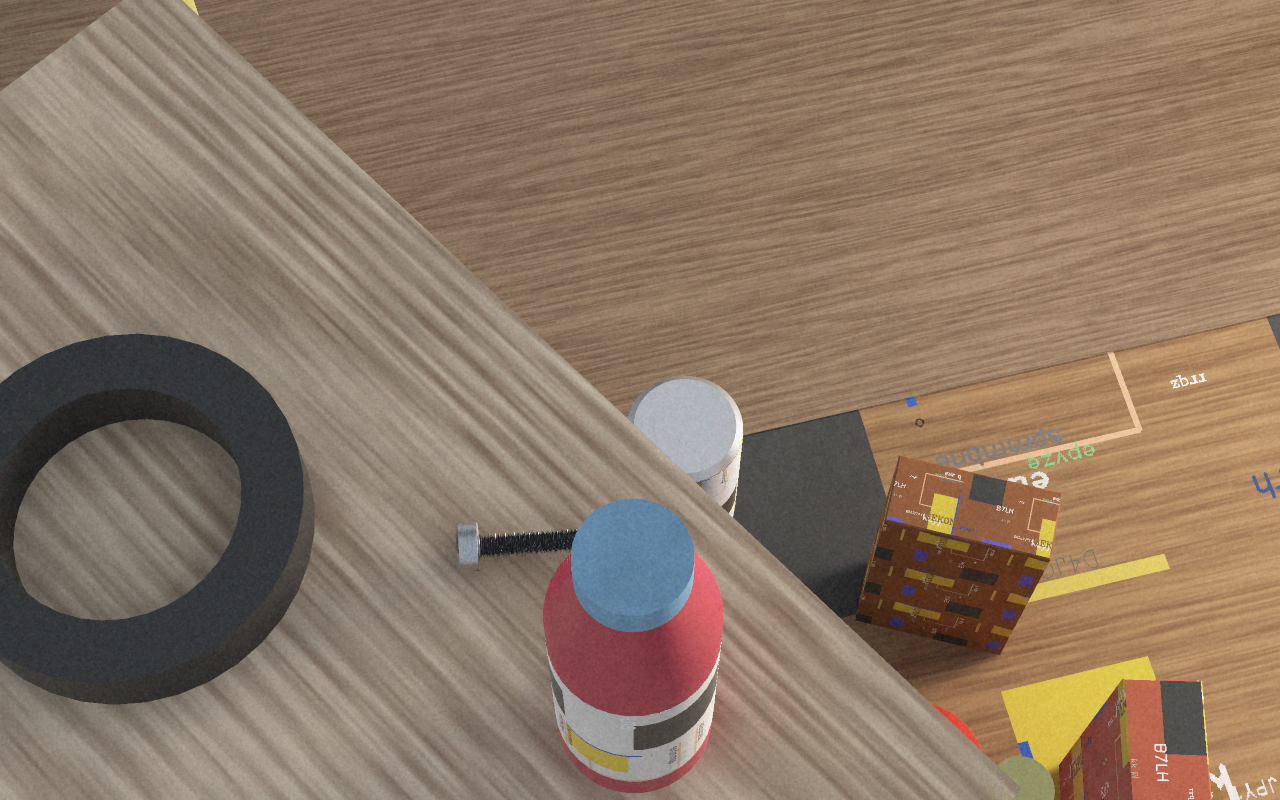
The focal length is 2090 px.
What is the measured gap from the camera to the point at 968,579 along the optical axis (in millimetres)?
1151

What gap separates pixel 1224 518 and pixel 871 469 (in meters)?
0.218

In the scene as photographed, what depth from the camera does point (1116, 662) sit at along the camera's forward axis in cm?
124.9

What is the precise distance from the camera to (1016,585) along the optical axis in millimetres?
1141

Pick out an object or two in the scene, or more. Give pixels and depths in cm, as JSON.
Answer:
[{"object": "box", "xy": [957, 554], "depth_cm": 112.2}]

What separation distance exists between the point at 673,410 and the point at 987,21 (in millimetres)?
1144

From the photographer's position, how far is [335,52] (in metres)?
2.180

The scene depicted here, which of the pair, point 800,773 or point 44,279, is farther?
point 44,279

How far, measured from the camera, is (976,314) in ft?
6.743

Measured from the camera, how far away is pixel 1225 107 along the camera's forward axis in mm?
2152

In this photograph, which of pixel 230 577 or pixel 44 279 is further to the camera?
pixel 44 279

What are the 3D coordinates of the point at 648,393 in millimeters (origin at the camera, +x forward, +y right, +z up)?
(1187, 5, 4)

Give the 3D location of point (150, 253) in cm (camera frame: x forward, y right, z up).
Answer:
(70.2, -16.4, 4.9)

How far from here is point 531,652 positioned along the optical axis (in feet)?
2.116

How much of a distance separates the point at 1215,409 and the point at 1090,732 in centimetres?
27.7

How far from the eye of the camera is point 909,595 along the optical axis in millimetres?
1197

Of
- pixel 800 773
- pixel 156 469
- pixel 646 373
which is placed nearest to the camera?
pixel 800 773

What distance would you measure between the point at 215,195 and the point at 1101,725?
0.606 meters
